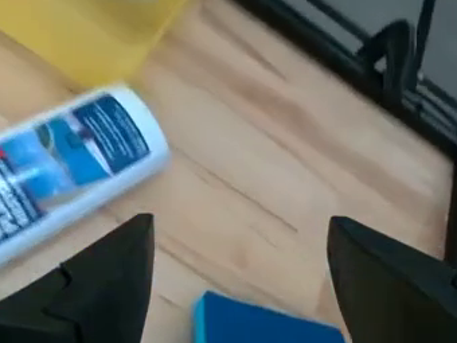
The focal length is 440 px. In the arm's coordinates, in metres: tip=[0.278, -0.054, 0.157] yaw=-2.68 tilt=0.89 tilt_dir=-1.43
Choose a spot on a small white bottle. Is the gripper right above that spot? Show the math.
Small white bottle: pixel (20, 187)
Where the gripper would land: (109, 318)
Error right in the picture ≈ -0.060 m
Error up in the picture ≈ 0.060 m
Picture right, in the arm's axes = (cos(yaw), sin(yaw)) = (cos(-2.68), sin(-2.68)) = (-0.895, -0.445)
Picture up, in the arm's axes = (-sin(yaw), cos(yaw)) = (0.445, -0.895)
Move = error right × picture right + error up × picture up = -0.060 × (-0.895, -0.445) + 0.060 × (0.445, -0.895) = (0.080, -0.027) m
Target = tip + move = (0.278, -0.054) + (0.080, -0.027) = (0.358, -0.081) m
Distance to move = √(0.080² + (-0.027)²) = 0.084 m
Lined up (within 0.02 m)? 0.084 ≥ 0.02, so no
